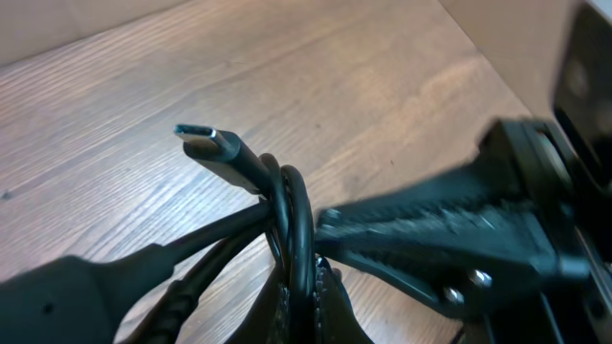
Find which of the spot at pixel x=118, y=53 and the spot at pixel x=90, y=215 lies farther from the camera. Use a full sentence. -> Checking the spot at pixel x=118, y=53 against the spot at pixel x=90, y=215, the farther from the camera turns out to be the spot at pixel x=118, y=53.
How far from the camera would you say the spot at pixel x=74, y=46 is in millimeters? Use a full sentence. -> The camera sees the spot at pixel x=74, y=46 at a depth of 464mm.
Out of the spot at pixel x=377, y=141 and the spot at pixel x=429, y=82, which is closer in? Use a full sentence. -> Measured from the camera, the closer of the spot at pixel x=377, y=141 and the spot at pixel x=429, y=82 is the spot at pixel x=377, y=141.
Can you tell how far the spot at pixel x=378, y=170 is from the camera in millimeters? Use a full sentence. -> The photo places the spot at pixel x=378, y=170 at a depth of 571mm.
